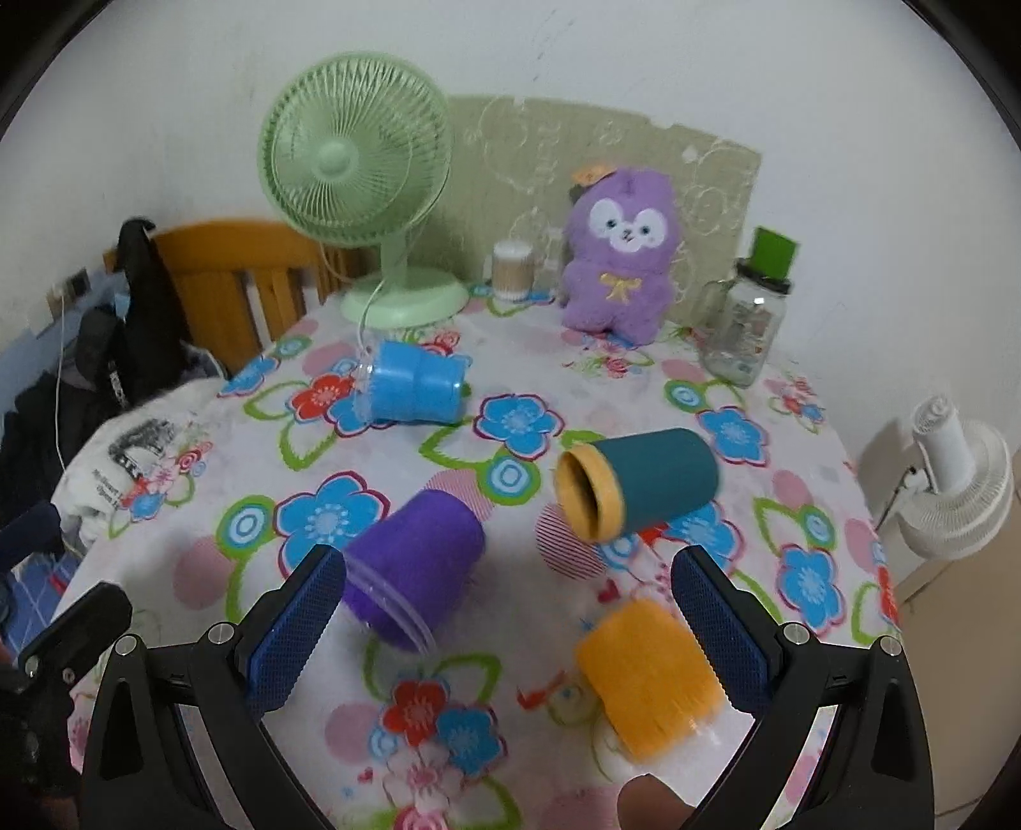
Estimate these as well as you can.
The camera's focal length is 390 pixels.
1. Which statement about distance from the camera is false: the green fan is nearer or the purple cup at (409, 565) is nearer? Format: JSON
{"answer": "the green fan is nearer"}
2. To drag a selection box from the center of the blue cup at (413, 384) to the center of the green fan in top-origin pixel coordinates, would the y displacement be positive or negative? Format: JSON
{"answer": "negative"}
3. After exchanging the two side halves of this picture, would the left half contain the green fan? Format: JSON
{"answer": "no"}
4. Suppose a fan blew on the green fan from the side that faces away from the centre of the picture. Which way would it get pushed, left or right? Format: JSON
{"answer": "right"}
